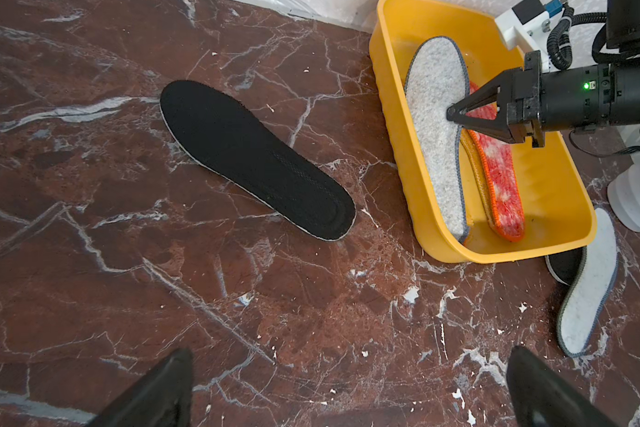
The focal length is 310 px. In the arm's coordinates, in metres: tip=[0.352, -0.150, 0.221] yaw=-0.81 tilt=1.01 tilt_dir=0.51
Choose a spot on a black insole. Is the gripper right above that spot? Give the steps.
Black insole: at (256, 159)
Spot straight below the gripper: (266, 364)
Offset right in the picture ≈ -0.034 m
Offset up in the picture ≈ 0.179 m
Picture right, in the arm's axes = (cos(yaw), sin(yaw)) = (cos(-0.81), sin(-0.81)) = (0.689, -0.724)
Picture up, in the arm's axes = (-sin(yaw), cos(yaw)) = (0.724, 0.689)
Move = offset right × picture right + offset up × picture up = -0.034 × (0.689, -0.724) + 0.179 × (0.724, 0.689) = (0.106, 0.148) m
Goal = tip + move = (0.352, -0.150) + (0.106, 0.148) = (0.458, -0.002) m
Distance to move = √(0.106² + 0.148²) = 0.182 m
Lined up (within 0.02 m)? 0.182 ≥ 0.02, so no
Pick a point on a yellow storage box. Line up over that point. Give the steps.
Yellow storage box: at (544, 190)
Spot straight below the gripper: (266, 364)
Offset right in the picture ≈ 0.360 m
Offset up in the picture ≈ 0.204 m
Picture right, in the arm's axes = (cos(yaw), sin(yaw)) = (cos(-0.81), sin(-0.81)) = (0.689, -0.724)
Picture up, in the arm's axes = (-sin(yaw), cos(yaw)) = (0.724, 0.689)
Move = offset right × picture right + offset up × picture up = 0.360 × (0.689, -0.724) + 0.204 × (0.724, 0.689) = (0.396, -0.120) m
Goal = tip + move = (0.352, -0.150) + (0.396, -0.120) = (0.748, -0.270) m
Distance to move = √(0.396² + (-0.120)²) = 0.414 m
Lined up before moving (within 0.02 m)? 0.414 ≥ 0.02, so no
